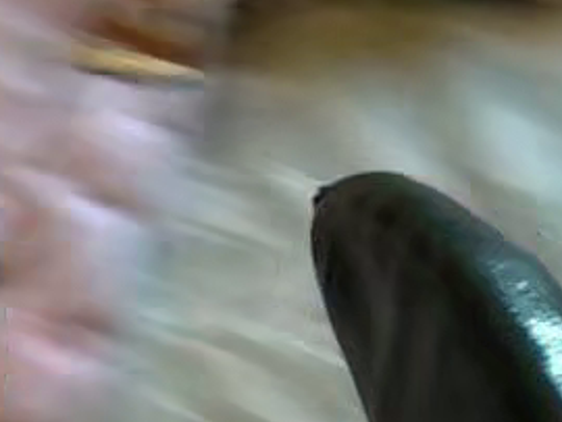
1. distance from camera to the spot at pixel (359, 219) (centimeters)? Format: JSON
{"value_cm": 9}
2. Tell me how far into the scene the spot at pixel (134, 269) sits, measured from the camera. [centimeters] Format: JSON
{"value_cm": 24}
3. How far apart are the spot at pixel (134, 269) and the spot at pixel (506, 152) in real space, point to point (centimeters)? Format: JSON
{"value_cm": 15}
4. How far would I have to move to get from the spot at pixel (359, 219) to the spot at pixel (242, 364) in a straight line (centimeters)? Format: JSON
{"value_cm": 16}
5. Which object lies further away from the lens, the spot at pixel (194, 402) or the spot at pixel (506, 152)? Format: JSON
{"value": "spot at pixel (506, 152)"}
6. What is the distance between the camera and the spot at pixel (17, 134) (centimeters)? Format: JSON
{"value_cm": 26}
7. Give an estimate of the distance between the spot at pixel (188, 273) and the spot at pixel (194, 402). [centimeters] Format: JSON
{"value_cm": 5}
